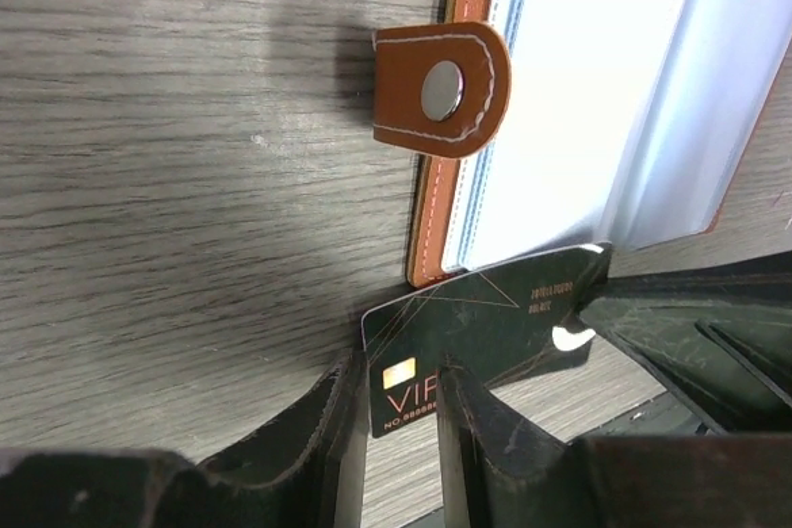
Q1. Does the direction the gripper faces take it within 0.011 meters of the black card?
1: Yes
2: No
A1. 2: No

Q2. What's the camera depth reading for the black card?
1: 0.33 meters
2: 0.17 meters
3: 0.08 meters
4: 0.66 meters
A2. 2: 0.17 meters

